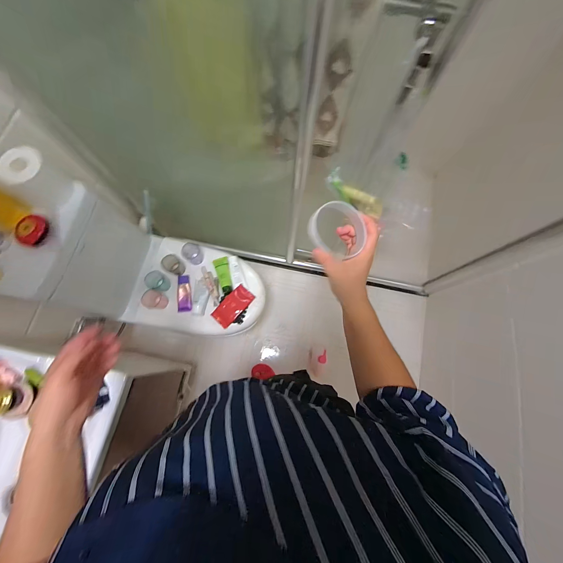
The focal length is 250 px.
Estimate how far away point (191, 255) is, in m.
0.903
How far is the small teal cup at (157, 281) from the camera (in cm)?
89.8
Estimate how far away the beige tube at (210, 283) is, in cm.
92.3
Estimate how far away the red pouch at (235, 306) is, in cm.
91.2
